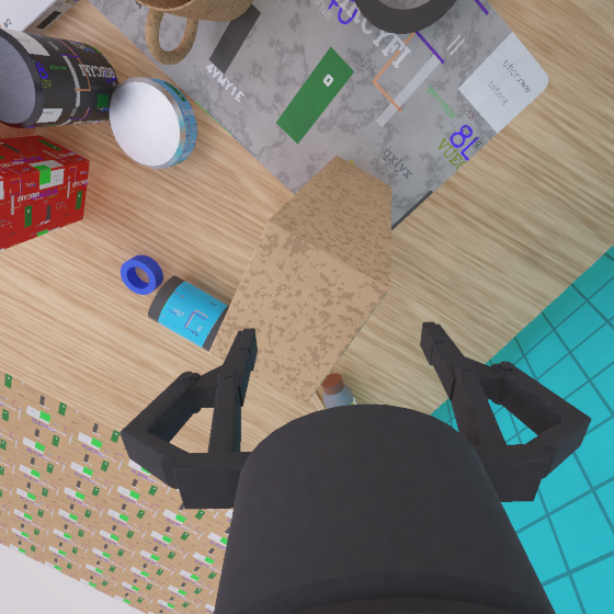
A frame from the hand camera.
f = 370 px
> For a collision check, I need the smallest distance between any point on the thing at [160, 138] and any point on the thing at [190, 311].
12.9 centimeters
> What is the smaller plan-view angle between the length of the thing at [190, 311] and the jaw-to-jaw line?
32 deg
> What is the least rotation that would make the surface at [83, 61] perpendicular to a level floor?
0 deg
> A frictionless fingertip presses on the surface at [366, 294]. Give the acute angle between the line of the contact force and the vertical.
0 deg
